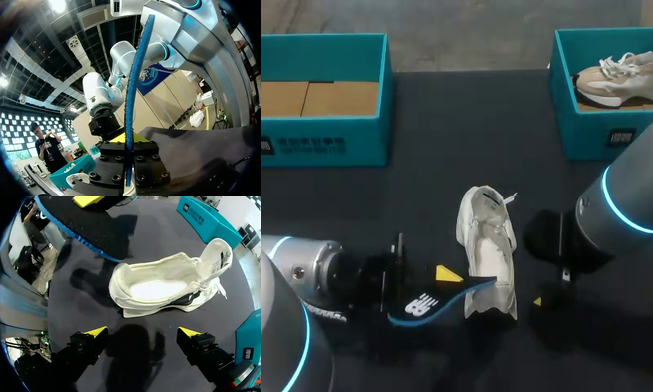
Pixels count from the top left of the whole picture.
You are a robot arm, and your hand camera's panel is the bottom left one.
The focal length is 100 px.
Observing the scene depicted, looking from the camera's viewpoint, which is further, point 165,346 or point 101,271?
point 101,271

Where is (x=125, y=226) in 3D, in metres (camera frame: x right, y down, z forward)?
(-0.031, -0.272, 0.322)

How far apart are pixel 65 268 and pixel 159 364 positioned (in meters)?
0.40

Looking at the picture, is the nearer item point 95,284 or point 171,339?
point 171,339

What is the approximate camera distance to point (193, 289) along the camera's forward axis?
0.12 metres

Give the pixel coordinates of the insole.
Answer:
(82, 220)

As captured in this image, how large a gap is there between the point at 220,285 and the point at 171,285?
0.12 m

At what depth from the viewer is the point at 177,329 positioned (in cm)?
20.0

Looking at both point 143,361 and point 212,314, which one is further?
point 212,314

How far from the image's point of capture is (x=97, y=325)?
211mm

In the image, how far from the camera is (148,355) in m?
0.18

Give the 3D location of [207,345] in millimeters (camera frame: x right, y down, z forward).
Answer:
(64, 45, 53)

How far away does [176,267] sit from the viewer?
167 mm

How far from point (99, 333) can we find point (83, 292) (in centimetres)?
18.4

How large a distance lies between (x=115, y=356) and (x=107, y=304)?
12.6 centimetres

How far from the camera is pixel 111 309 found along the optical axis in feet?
0.73

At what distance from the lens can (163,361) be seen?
0.18 m

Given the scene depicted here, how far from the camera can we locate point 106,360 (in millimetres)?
184
